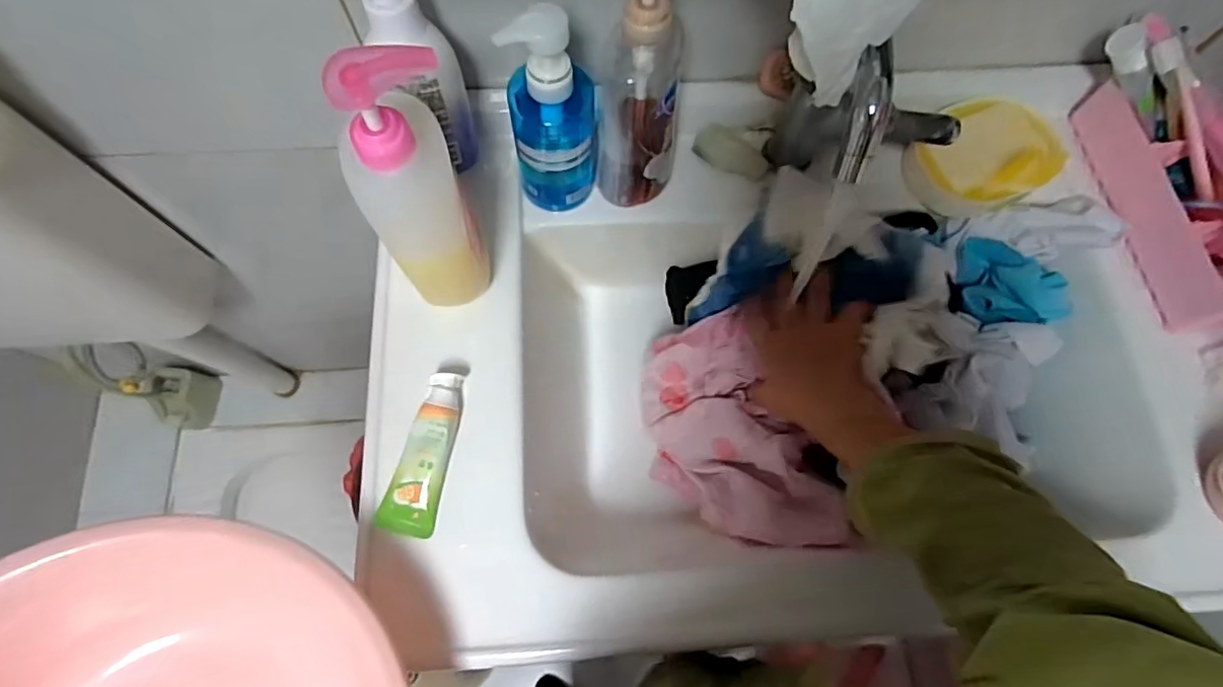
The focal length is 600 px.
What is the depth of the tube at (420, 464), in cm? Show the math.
Edges: (442, 370), (402, 535)
True span ~ 13.6 cm
Span in the image = sqrt((442 - 402)**2 + (535 - 370)**2) = 170 px
Depth = focal length * true span / span in the image = 600 * 13.6 / 170 = 48.0 cm
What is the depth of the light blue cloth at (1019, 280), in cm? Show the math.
Edges: (954, 280), (1068, 281)
True span ~ 11.2 cm
Span in the image = sqrt((1068 - 954)**2 + (281 - 280)**2) = 114 px
Depth = focal length * true span / span in the image = 600 * 11.2 / 114 = 58.9 cm
